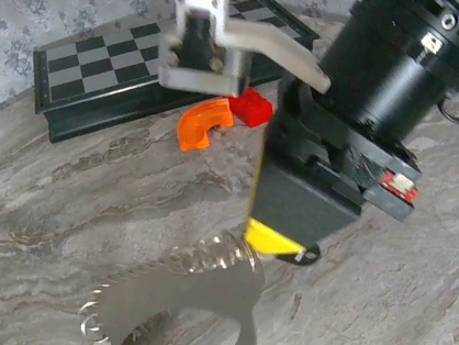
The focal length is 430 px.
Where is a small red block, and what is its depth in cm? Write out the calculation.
Position in the image: (249, 107)
Opposite edges: (239, 119), (260, 94)
Size in pixels = √((260 − 239)² + (119 − 94)²) = 33 px
True size ≈ 3.7 cm
Distance from the camera = focal length × true size / size in pixels = 430 × 3.7 / 33 = 48.2 cm
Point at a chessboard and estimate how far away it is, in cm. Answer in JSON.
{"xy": [96, 84], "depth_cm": 51.5}
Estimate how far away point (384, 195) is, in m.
0.187
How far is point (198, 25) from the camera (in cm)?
17.6
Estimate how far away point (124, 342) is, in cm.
32.0
